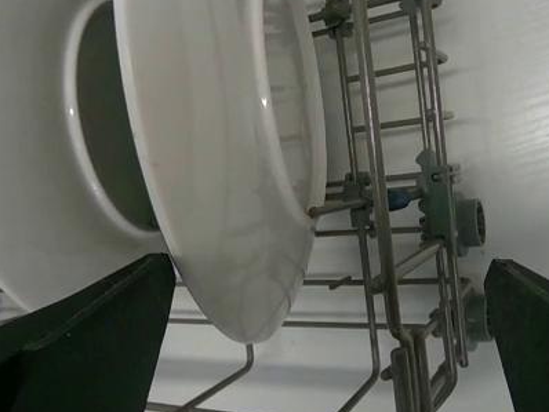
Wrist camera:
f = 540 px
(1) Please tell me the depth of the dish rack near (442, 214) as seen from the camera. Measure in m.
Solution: About 0.236 metres from the camera.
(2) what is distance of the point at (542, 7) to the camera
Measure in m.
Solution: That's 0.272 metres.
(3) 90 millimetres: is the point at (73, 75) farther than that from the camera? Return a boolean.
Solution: true
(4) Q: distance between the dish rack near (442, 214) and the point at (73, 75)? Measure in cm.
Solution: I'd say 16.2 centimetres.
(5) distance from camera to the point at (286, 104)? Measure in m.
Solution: About 0.191 metres.
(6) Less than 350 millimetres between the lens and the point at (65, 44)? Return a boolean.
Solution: true
